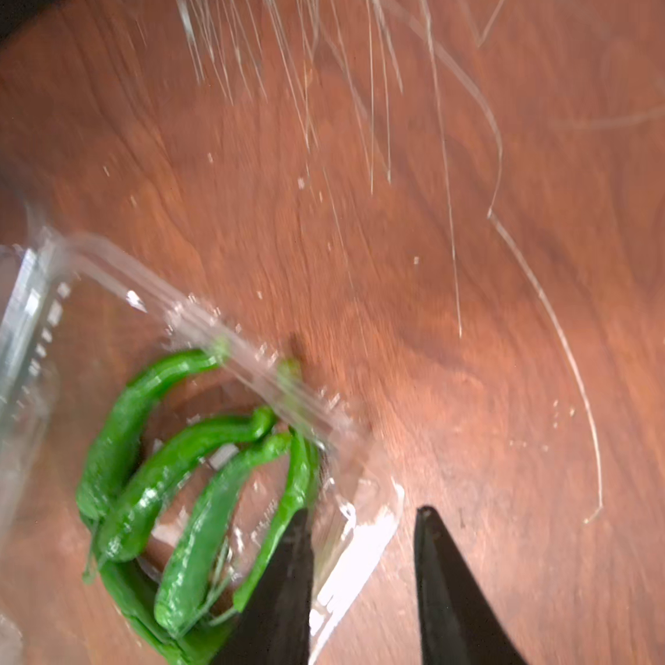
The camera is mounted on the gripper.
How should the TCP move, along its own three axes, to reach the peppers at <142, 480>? Left by 10.2 cm, down by 5.0 cm and forward by 5.9 cm.
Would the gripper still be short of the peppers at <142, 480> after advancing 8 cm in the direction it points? No.
